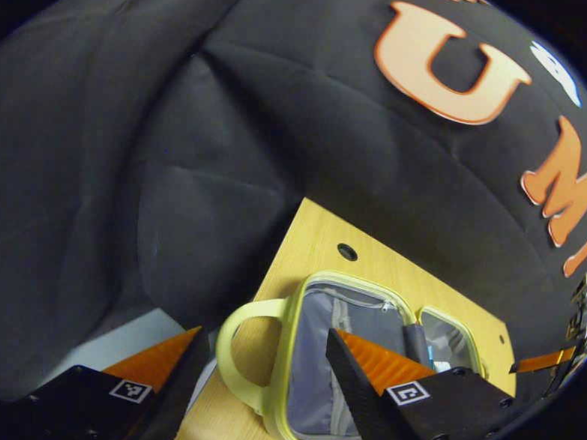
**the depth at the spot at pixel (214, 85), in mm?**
420 mm.

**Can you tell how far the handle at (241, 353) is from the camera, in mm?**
222 mm.

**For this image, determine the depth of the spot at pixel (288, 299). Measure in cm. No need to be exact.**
29 cm.

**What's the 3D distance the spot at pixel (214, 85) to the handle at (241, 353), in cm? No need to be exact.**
55 cm.

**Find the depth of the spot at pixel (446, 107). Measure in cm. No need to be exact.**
36 cm.

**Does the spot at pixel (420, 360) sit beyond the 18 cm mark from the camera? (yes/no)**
Yes.

